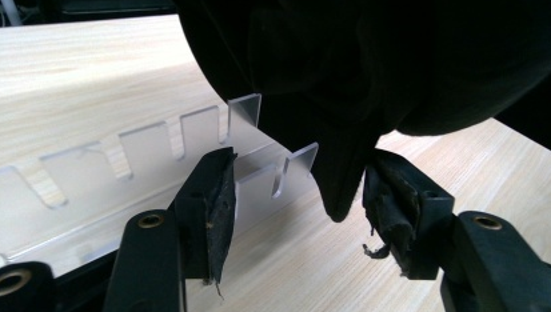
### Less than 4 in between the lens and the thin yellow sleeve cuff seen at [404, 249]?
No thin yellow sleeve cuff visible.

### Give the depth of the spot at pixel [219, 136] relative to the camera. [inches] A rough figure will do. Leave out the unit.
9

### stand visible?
Yep.

